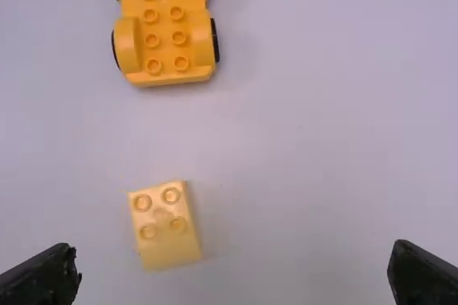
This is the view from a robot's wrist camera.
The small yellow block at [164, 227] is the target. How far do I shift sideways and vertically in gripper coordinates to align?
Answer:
3.7 cm to the left / 4.5 cm down
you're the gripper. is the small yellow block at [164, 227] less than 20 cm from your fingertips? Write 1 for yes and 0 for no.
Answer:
1
